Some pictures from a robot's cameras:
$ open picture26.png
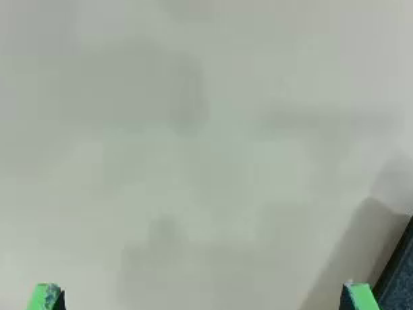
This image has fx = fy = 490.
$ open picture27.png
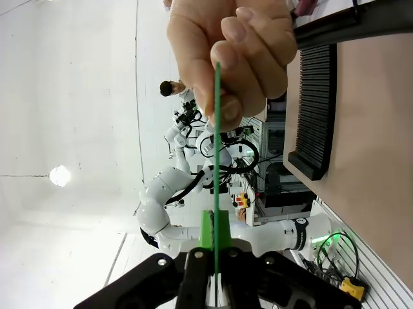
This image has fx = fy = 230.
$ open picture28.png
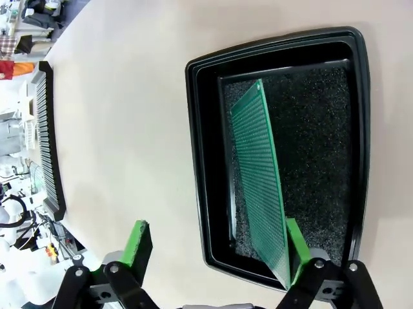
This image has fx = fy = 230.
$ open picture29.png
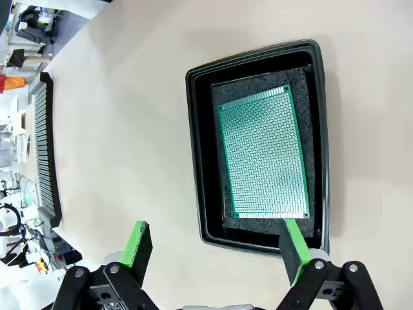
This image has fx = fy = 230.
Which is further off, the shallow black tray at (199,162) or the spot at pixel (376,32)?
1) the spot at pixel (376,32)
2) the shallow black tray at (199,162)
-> 2) the shallow black tray at (199,162)
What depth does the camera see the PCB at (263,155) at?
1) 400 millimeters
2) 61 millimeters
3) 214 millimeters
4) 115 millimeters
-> 3) 214 millimeters
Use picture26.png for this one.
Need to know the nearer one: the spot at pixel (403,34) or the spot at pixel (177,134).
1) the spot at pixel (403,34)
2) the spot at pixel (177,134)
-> 2) the spot at pixel (177,134)
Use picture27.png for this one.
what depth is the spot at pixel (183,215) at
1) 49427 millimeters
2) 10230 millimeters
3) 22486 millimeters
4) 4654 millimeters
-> 4) 4654 millimeters
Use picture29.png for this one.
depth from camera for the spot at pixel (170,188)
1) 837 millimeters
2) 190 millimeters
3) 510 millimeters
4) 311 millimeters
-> 4) 311 millimeters
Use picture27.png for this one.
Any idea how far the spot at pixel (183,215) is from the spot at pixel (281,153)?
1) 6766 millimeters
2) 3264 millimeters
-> 2) 3264 millimeters
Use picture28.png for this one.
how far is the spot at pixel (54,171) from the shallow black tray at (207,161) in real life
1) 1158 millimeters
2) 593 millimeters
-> 2) 593 millimeters
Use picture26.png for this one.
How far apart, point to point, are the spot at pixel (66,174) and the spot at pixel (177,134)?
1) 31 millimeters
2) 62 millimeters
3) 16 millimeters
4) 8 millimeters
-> 2) 62 millimeters
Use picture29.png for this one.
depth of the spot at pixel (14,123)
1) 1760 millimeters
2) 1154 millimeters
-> 1) 1760 millimeters
